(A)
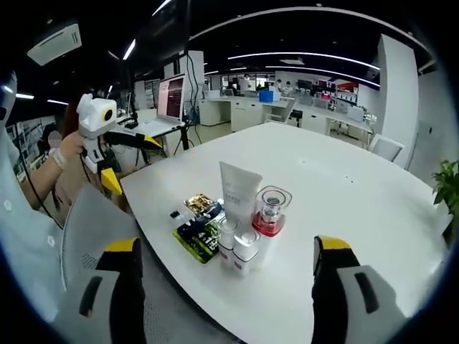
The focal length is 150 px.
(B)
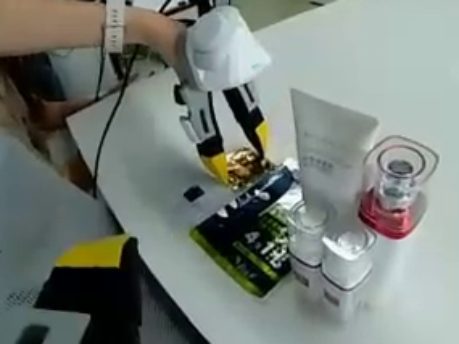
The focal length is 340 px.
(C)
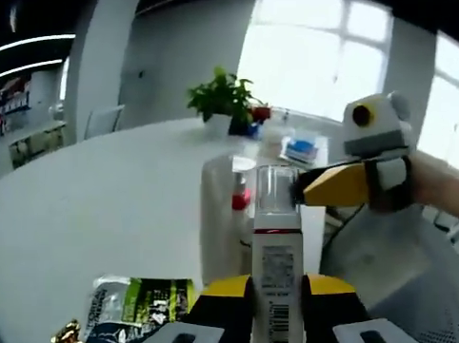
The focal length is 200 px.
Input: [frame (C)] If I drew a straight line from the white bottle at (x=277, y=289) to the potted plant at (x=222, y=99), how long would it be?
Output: Around 949 mm
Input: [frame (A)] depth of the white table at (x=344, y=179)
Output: Around 450 mm
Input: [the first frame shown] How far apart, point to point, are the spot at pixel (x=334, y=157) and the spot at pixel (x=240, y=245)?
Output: Around 678 mm
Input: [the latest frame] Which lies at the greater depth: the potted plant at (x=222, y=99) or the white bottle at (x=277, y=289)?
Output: The potted plant
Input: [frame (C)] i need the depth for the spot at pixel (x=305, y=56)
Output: Around 1911 mm
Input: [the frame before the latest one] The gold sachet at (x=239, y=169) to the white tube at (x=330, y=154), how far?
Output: Around 232 mm
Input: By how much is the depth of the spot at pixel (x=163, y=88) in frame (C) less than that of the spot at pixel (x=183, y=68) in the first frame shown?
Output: 811 mm
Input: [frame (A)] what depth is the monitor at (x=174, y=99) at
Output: Around 634 mm
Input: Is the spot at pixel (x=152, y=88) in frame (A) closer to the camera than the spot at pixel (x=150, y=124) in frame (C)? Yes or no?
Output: No
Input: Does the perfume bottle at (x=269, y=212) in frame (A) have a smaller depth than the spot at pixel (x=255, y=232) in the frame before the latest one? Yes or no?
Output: Yes
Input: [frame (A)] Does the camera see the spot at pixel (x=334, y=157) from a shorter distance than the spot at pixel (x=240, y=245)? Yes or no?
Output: No
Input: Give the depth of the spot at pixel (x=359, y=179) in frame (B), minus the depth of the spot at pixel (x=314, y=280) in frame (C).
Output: 110 mm
